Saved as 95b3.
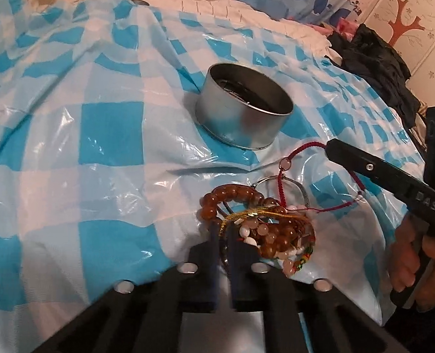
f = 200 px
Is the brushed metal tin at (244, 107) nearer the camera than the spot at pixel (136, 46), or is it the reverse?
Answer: The brushed metal tin at (244, 107).
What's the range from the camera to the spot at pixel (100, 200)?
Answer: Approx. 12.9 centimeters.
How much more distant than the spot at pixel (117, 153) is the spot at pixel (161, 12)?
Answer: Approx. 24.4 centimeters.
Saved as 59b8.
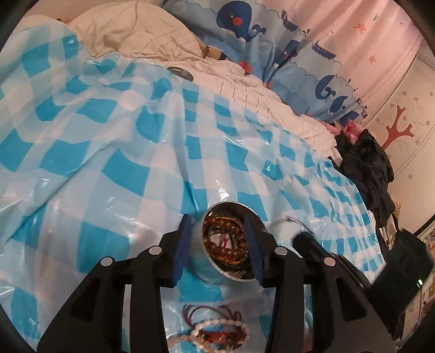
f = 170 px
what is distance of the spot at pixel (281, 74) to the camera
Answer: Approx. 79.0 centimeters.
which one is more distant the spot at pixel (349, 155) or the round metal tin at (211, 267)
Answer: The spot at pixel (349, 155).
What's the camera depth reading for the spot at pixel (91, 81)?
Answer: Approx. 25.9 centimeters.
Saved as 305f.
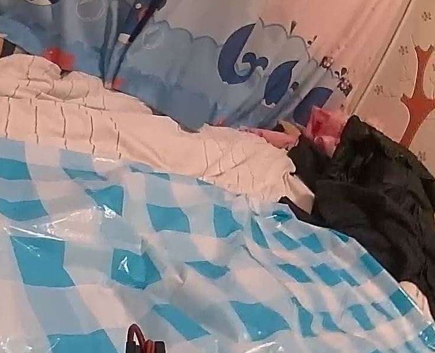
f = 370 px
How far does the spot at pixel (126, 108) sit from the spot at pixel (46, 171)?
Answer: Approx. 45.2 centimeters.
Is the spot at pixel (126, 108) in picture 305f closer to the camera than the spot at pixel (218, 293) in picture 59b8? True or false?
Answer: False.
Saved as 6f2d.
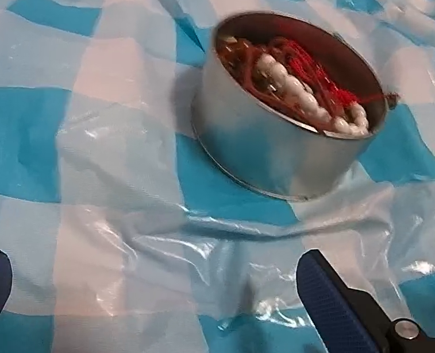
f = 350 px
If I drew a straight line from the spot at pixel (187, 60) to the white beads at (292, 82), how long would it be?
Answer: Approx. 8.4 centimeters.
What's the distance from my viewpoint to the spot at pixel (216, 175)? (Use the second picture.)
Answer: Approx. 27.3 centimeters.
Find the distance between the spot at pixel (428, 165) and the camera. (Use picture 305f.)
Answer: Approx. 151.4 centimeters.
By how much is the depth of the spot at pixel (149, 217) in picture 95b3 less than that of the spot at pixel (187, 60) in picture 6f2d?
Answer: 7.7 centimeters.
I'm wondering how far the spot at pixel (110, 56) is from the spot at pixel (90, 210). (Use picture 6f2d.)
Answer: Approx. 8.4 centimeters.
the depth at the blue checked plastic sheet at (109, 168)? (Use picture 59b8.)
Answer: Approx. 16.2 centimeters.
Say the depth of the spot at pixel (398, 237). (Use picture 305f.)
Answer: Approx. 84.1 centimeters.
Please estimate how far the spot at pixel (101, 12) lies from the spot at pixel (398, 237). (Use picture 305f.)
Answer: Approx. 94.6 centimeters.
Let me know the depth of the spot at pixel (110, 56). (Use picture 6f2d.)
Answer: Approx. 17.4 centimeters.
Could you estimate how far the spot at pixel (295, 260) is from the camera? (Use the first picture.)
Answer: Approx. 13.8 centimeters.
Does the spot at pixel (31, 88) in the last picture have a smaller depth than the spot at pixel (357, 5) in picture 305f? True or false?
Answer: True.
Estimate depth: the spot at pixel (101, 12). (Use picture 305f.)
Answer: Approx. 88.9 centimeters.
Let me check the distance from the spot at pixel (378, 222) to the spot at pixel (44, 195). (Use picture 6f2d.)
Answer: Approx. 16.2 centimeters.
